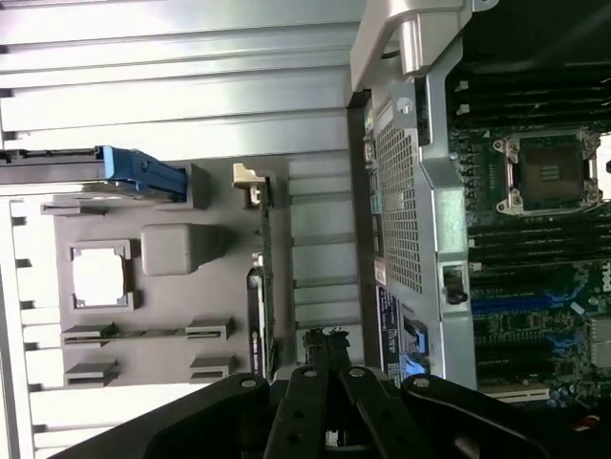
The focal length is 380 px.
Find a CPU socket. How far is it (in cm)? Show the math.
Position in the image: (550, 167)
Opposite edges: (506, 175), (594, 170)
Size in pixels = √((594 - 506)² + (175 - 170)²) = 88 px
Real size ≈ 8.1 cm
Depth = focal length × real size / size in pixels = 380 × 8.1 / 88 = 35.0 cm
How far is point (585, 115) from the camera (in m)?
0.338
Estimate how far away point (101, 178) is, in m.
0.198
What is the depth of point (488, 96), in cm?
33.6
